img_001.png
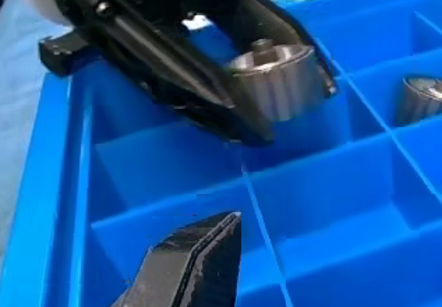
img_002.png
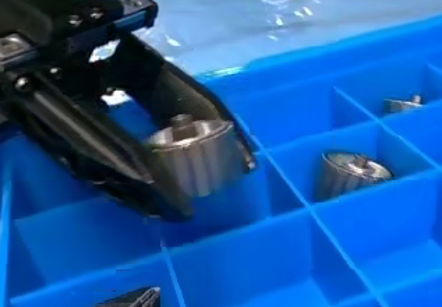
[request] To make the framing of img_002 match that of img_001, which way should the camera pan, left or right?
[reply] left
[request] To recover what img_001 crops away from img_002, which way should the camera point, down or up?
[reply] up
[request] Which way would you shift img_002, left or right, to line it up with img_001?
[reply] right
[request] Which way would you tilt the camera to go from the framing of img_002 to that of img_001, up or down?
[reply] down
